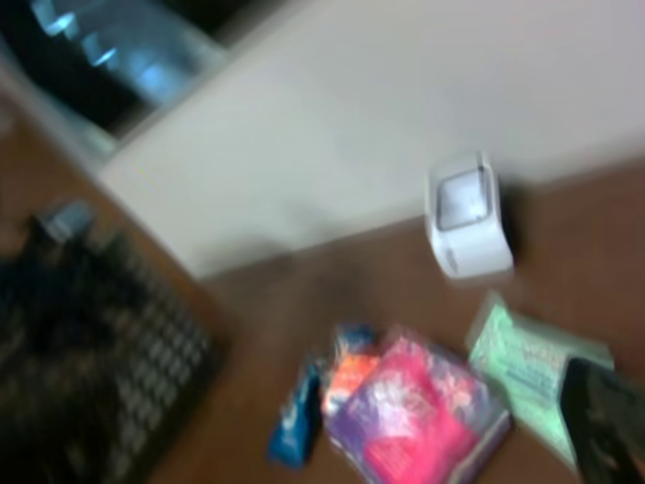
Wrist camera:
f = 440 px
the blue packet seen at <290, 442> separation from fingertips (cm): 42.7
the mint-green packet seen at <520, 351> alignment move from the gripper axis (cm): right: 15.7 / down: 16.3
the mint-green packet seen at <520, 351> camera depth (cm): 36.2
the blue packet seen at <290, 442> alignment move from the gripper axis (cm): left: 4.5 / down: 32.9
